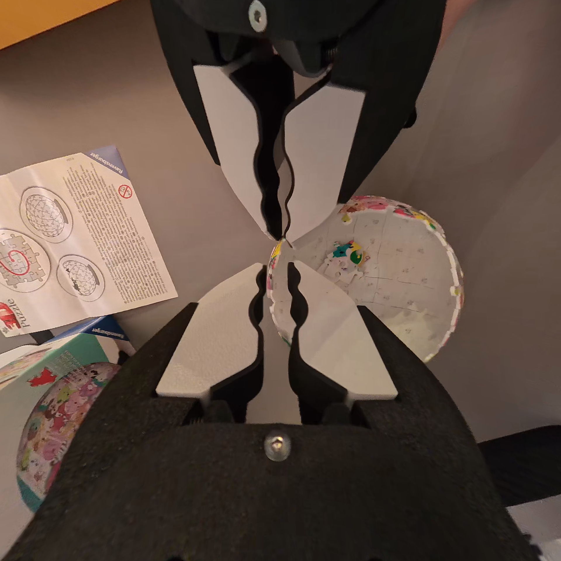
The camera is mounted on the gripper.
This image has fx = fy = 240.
Prompt: What's the camera depth reading for the spot at x=213, y=410 (centimetres)?
Response: 6 centimetres

Prompt: Where along the depth axis is the spot at x=7, y=285, counting from the camera (centimetres)?
Response: 24 centimetres

Prompt: Relative to the camera, is the spot at x=417, y=276 farther off than the spot at x=532, y=194?
Response: no

Prompt: In terms of depth, which comes first from the camera: the spot at x=160, y=332 or the spot at x=527, y=152?
Response: the spot at x=160, y=332

Prompt: What's the depth to the spot at x=310, y=226 (centimetres)?
Response: 12 centimetres

